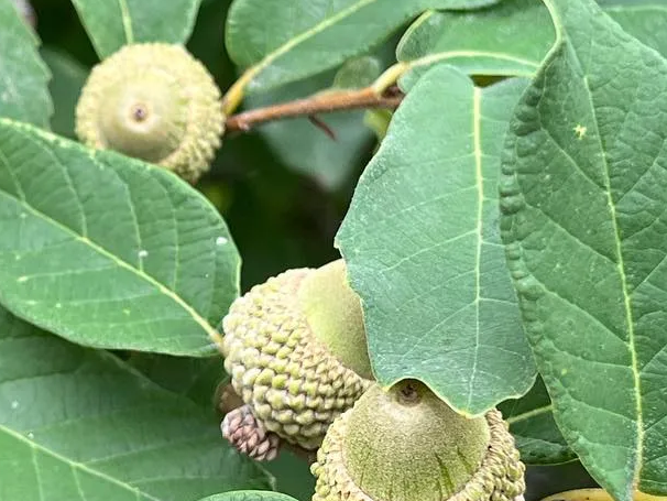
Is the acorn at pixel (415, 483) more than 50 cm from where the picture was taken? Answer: no
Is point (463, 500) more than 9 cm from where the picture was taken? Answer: yes
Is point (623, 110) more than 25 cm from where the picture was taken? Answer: no
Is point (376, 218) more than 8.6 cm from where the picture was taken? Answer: yes
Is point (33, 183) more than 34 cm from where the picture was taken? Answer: no
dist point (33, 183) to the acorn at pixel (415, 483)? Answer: 6.3 cm
